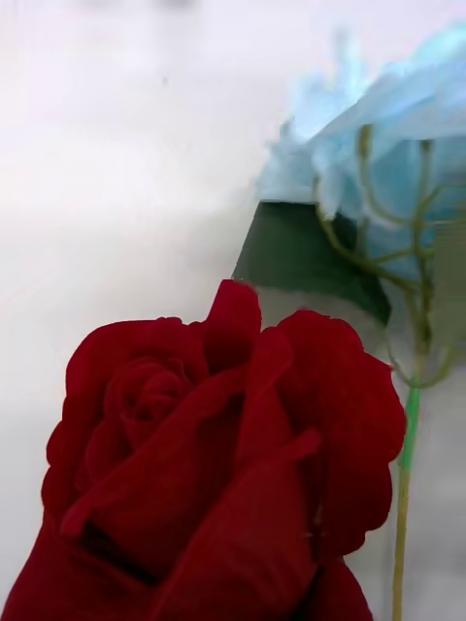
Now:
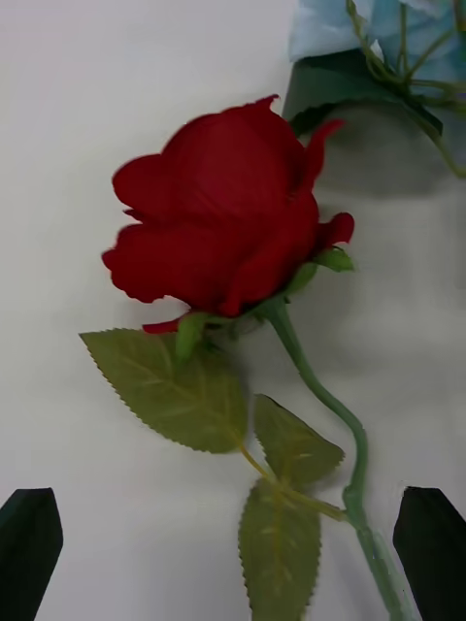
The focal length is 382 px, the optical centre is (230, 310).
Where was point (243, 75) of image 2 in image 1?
[206, 192]
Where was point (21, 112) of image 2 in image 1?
out of view
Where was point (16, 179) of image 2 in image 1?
out of view
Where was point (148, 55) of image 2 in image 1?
[111, 150]
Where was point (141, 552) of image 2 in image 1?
out of view
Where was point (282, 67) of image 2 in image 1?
[247, 192]
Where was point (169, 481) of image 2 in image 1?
out of view
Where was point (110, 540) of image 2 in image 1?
out of view
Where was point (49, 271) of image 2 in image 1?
out of view
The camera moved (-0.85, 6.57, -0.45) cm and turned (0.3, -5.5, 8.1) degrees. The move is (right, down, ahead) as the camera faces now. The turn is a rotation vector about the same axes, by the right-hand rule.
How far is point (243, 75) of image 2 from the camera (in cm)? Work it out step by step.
In image 1: (206, 192)
Lens distortion: small
Without the rotation = (206, 192) rotated by (-0.3, 5.5, -8.1) degrees = (226, 197)
Shift in y = 197 - 75 = 122 px
Pixels from centre = 197 - 310 = -113 px
Depth = (focal length * move down - pixels from centre * move ahead) / shift = (382 * 6.57 - (-113) * (-0.45)) / 122 = (2509.74 - 50.85) / 122 = 2458.89 / 122 = 20.2 cm
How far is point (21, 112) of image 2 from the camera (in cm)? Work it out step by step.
In image 1: out of view, so can't triangulate
Estimated depth: about 20.6 cm
